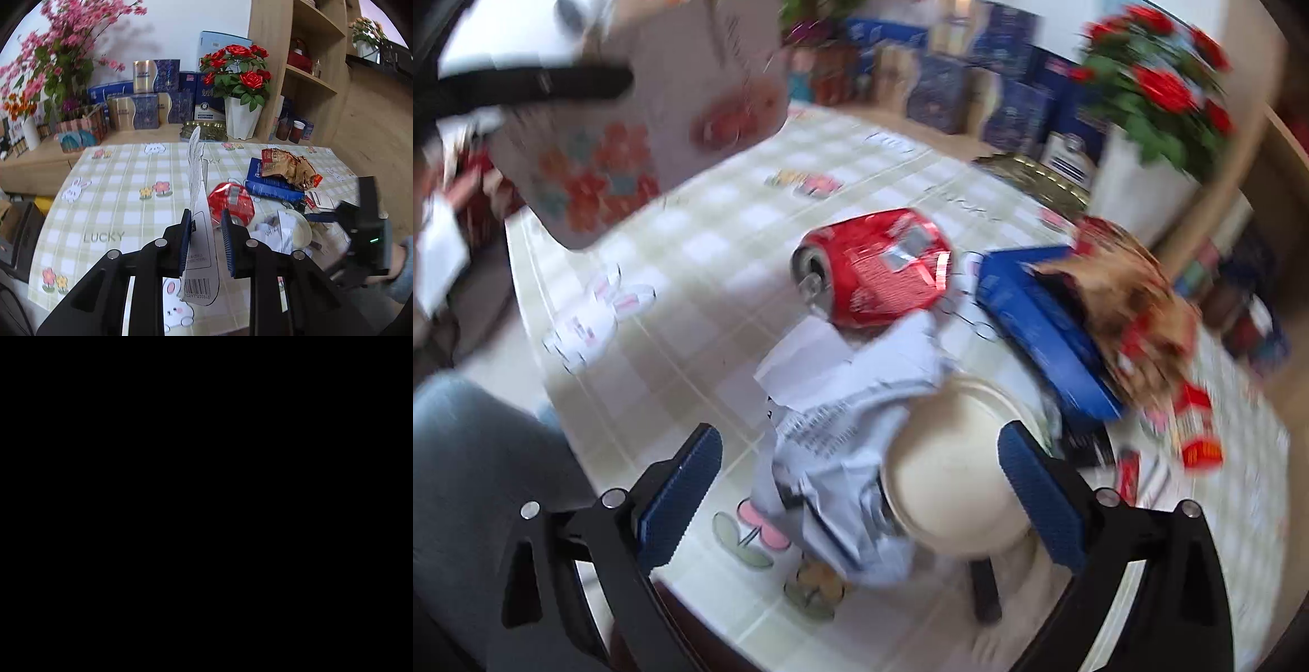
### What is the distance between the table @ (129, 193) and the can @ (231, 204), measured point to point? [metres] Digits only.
0.233

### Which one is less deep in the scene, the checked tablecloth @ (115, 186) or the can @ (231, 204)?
can

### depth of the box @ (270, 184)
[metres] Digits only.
0.353

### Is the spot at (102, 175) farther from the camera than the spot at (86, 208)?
Yes.

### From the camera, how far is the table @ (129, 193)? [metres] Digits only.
0.341

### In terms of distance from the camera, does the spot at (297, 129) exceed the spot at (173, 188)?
Yes.

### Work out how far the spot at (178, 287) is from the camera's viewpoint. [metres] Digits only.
0.196

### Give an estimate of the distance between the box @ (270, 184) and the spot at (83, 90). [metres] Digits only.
0.954

